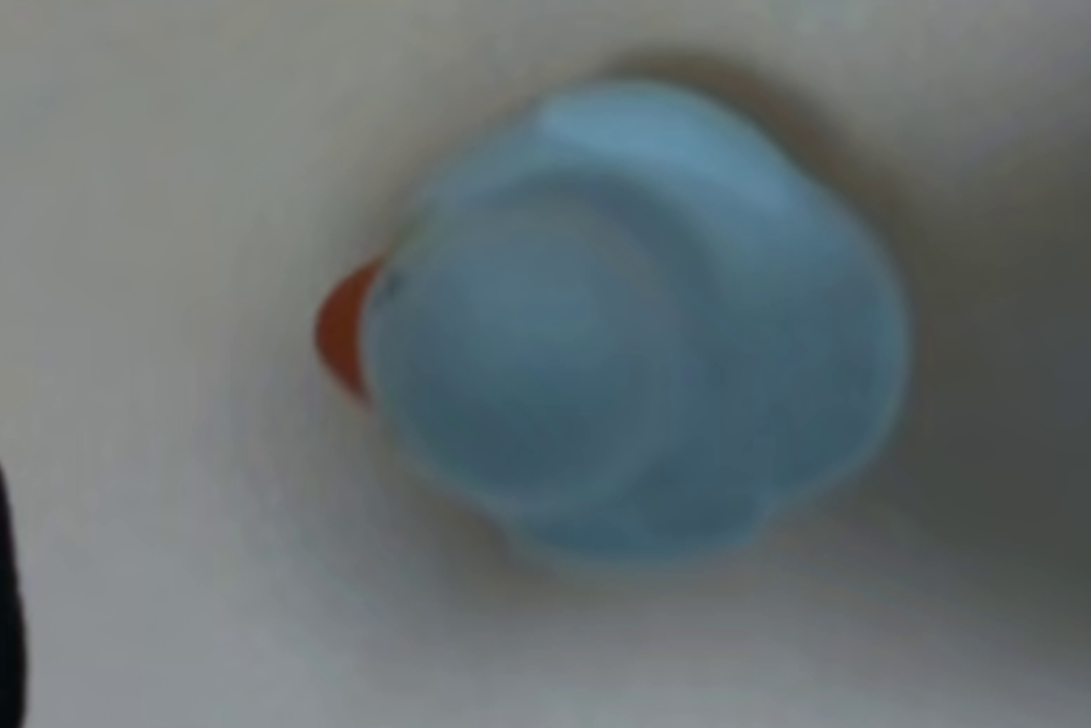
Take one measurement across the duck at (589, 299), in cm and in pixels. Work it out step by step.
Physical span: about 5.4 cm
Edge pixels: (438, 168), (812, 493)
Apparent span = sqrt((812 - 438)^2 + (493 - 168)^2) = 495 px
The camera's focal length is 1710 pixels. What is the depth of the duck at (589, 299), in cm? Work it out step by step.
Depth = focal length * physical span / apparent span = 1710 * 5.4 / 495 = 18.7 cm
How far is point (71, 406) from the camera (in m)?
0.20
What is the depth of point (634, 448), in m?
0.17
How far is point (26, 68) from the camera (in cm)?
19.8
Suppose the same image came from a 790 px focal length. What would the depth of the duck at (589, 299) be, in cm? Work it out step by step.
Depth = focal length * physical span / apparent span = 790 * 5.4 / 495 = 8.6 cm
